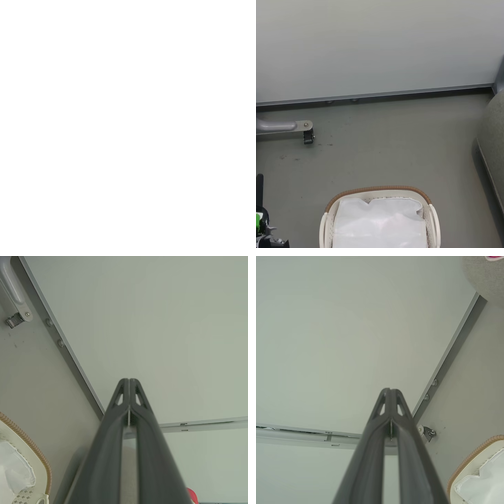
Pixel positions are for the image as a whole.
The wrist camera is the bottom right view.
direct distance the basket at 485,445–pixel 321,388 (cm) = 64.8
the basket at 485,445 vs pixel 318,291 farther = pixel 318,291
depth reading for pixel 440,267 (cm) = 54.8
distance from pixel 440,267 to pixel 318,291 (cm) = 41.3
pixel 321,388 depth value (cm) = 76.8
